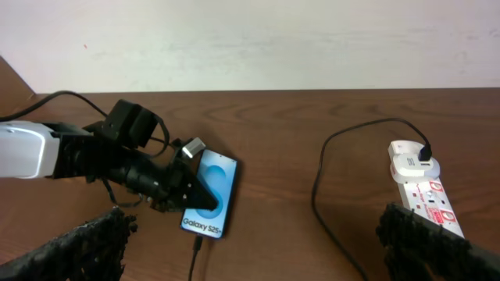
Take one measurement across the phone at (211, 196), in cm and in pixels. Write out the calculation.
Real span: about 15.1 cm
Edges: (200, 234), (224, 156)
Span in the image = sqrt((224 - 200)^2 + (234 - 156)^2) = 82 px
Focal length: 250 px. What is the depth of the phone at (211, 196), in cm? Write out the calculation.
Depth = focal length * real span / span in the image = 250 * 15.1 / 82 = 46.0 cm
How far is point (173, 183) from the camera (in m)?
0.389
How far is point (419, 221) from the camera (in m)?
0.075
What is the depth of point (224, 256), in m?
0.432
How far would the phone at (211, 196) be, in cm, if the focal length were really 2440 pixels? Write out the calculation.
Depth = focal length * real span / span in the image = 2440 * 15.1 / 82 = 449.3 cm
